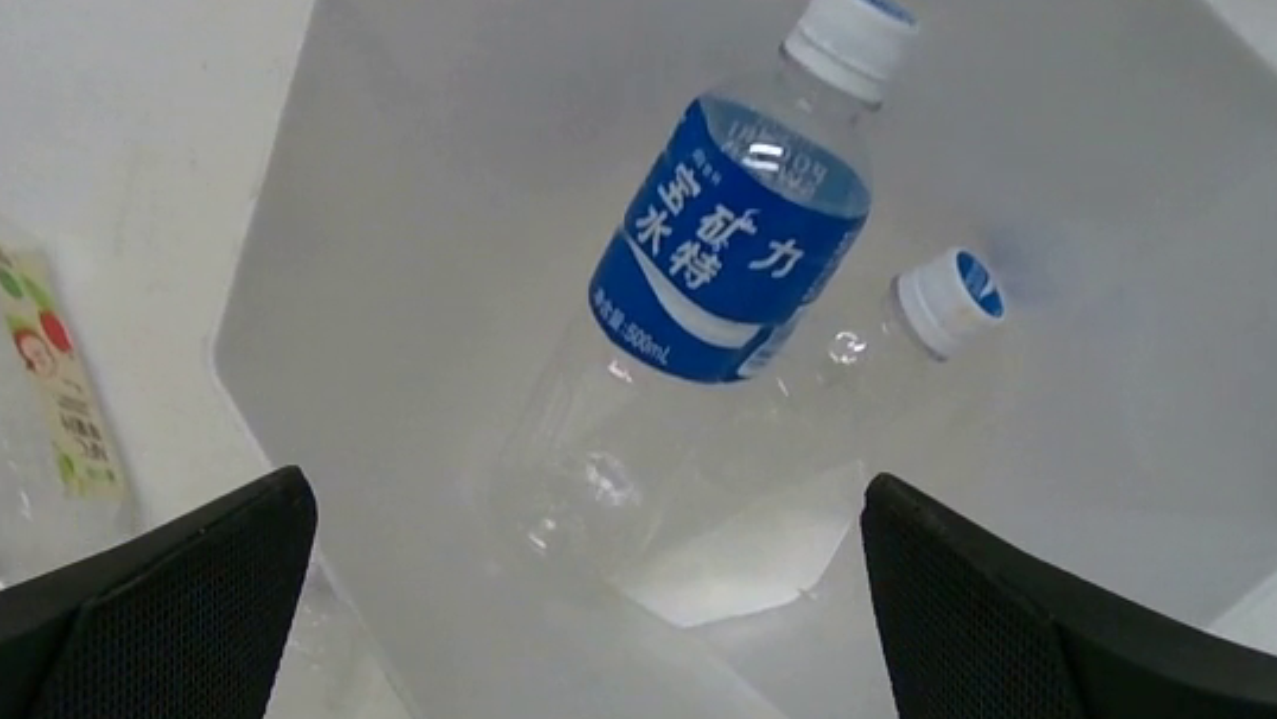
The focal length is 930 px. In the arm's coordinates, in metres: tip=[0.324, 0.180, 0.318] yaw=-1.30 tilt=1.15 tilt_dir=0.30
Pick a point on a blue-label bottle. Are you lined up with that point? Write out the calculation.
Blue-label bottle: at (732, 240)
Going straight down, the gripper lands at: (642, 587)
Offset right in the picture ≈ 0.030 m
Offset up in the picture ≈ 0.082 m
Picture right, in the arm's axes = (cos(yaw), sin(yaw)) = (cos(-1.30), sin(-1.30)) = (0.267, -0.964)
Picture up, in the arm's axes = (-sin(yaw), cos(yaw)) = (0.964, 0.267)
Move = offset right · picture right + offset up · picture up = 0.030 · (0.267, -0.964) + 0.082 · (0.964, 0.267) = (0.087, -0.007) m
Goal = tip + move = (0.324, 0.180) + (0.087, -0.007) = (0.411, 0.173) m
Distance to move = √(0.087² + (-0.007)²) = 0.087 m
Lined up (within 0.02 m)? 0.087 ≥ 0.02, so no
